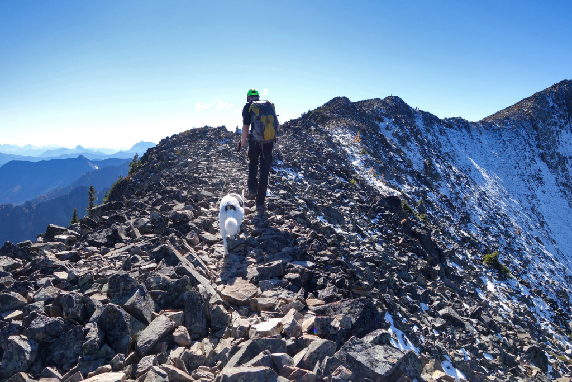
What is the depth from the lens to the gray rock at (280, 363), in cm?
323.4
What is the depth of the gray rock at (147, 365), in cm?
323.2
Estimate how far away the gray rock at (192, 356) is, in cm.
335.9
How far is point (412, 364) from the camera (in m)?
3.414
